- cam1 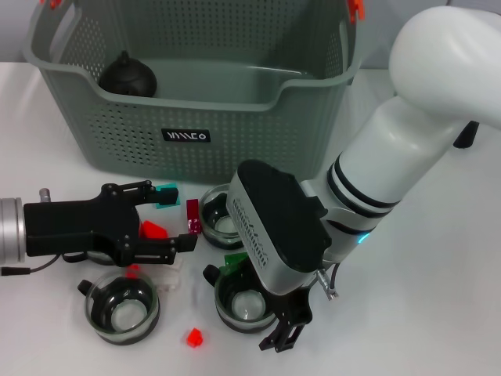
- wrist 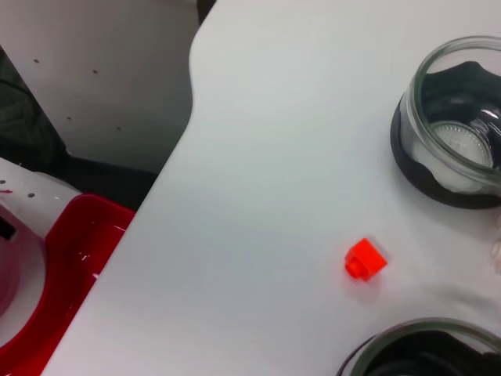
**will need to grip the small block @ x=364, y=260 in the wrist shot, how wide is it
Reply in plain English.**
0.7 inches or so.

